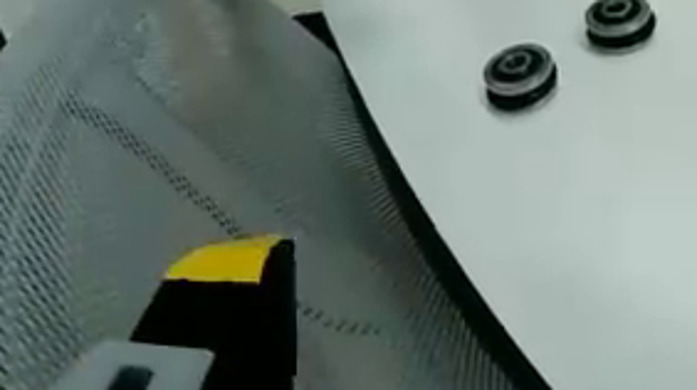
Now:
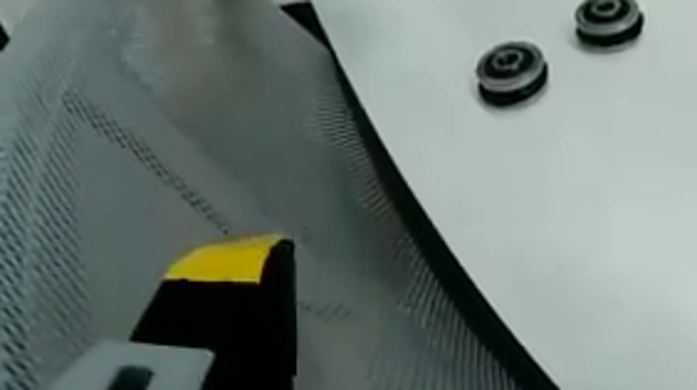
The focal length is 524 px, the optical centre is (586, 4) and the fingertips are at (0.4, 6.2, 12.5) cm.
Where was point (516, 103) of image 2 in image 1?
[525, 106]
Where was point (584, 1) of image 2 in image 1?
[594, 2]
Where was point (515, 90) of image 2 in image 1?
[523, 93]
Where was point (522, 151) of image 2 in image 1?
[531, 155]
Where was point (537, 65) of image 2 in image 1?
[546, 67]
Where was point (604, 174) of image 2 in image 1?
[613, 177]
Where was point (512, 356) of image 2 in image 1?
[514, 363]
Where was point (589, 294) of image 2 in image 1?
[596, 301]
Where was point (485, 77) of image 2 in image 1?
[493, 81]
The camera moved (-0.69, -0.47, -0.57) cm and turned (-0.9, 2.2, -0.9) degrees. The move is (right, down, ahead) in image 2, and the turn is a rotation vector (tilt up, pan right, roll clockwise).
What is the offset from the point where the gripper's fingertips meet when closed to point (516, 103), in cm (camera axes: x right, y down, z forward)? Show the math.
Same point in image 1: (525, 106)
Lens distortion: small
Corrected for the turn = (525, 106) rotated by (0.9, -2.2, 0.9) degrees = (503, 97)
Disparity in x = 503 - 516 = -13 px
Pixels from centre = 503 - 586 = -83 px
Depth = (focal length * move right - pixels from centre * move ahead) / disparity = (524 * (-0.69) - (-83) * (-0.57)) / (-13) = (-361.56 - 47.31) / (-13) = -408.87 / (-13) = 31.5 cm
Right of the camera = (x - centre x) * depth / focal length = (516 - 586) * 31.5 / 524 = -4.2 cm
Down from the camera = (y - centre y) * depth / focal length = (103 - 4) * 31.5 / 524 = 6.0 cm
Offset = (right, down, depth) - fingertips = (-4.2, 6.0, 31.5) - (0.4, 6.2, 12.5) = (-4.6, -0.2, 19.0) cm
Would closing now pinch that exact spot? no
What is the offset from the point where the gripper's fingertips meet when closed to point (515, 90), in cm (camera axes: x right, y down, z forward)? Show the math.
Same point in image 1: (523, 93)
Lens distortion: small
Corrected for the turn = (523, 93) rotated by (0.9, -2.2, 0.9) degrees = (501, 84)
Disparity in x = 501 - 515 = -14 px
Pixels from centre = 501 - 586 = -85 px
Depth = (focal length * move right - pixels from centre * move ahead) / disparity = (524 * (-0.69) - (-85) * (-0.57)) / (-14) = (-361.56 - 48.45) / (-14) = -410.01 / (-14) = 29.3 cm
Right of the camera = (x - centre x) * depth / focal length = (515 - 586) * 29.3 / 524 = -4.0 cm
Down from the camera = (y - centre y) * depth / focal length = (90 - 4) * 29.3 / 524 = 4.8 cm
Offset = (right, down, depth) - fingertips = (-4.0, 4.8, 29.3) - (0.4, 6.2, 12.5) = (-4.4, -1.4, 16.8) cm
Would closing now pinch that exact spot? no
